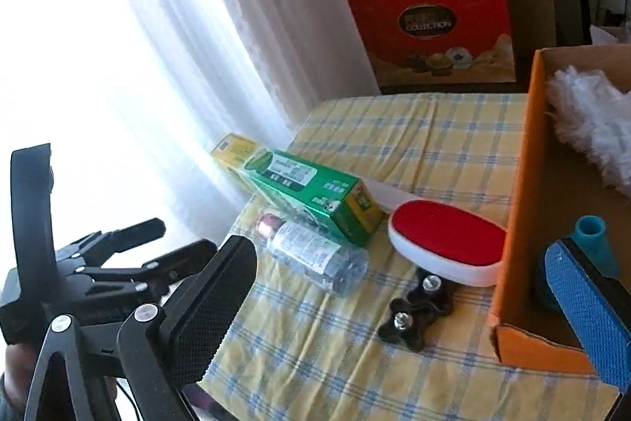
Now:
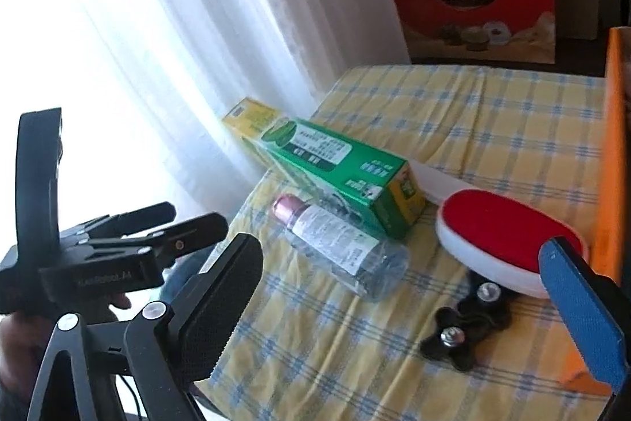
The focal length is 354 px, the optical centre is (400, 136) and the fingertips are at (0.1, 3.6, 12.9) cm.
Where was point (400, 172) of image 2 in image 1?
[355, 188]
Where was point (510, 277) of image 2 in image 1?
[451, 271]
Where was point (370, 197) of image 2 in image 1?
[331, 209]
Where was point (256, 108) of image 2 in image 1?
[239, 141]
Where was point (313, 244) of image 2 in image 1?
[289, 252]
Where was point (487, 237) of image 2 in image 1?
[431, 239]
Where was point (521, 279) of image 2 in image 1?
[462, 272]
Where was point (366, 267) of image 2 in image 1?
[332, 268]
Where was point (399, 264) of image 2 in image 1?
[359, 265]
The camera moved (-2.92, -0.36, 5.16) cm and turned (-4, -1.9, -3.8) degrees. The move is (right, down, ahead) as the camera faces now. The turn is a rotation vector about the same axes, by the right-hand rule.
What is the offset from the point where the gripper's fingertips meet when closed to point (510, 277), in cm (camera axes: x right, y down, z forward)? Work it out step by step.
Same point in image 1: (451, 271)
Lens distortion: too large to triangulate
Depth ≈ 18.8 cm
Right of the camera ≈ 6.4 cm
Down from the camera ≈ 8.3 cm
From the fingertips = (right, down, depth) − fingertips = (6.4, 8.3, 18.8) − (0.1, 3.6, 12.9) = (6.3, 4.7, 5.9) cm
Would the fingertips close on that exact spot? no
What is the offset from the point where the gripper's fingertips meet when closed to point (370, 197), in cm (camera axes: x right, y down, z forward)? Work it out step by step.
Same point in image 1: (331, 209)
Lens distortion: too large to triangulate
Depth ≈ 22.1 cm
Right of the camera = (x − centre x) × depth ÷ focal length = (370 − 400) × 22.1 ÷ 354 = -1.9 cm
Down from the camera = (y − centre y) × depth ÷ focal length = (197 − 136) × 22.1 ÷ 354 = 3.8 cm
From the fingertips = (right, down, depth) − fingertips = (-1.9, 3.8, 22.1) − (0.1, 3.6, 12.9) = (-2.0, 0.2, 9.2) cm
Would the fingertips close on that exact spot? no
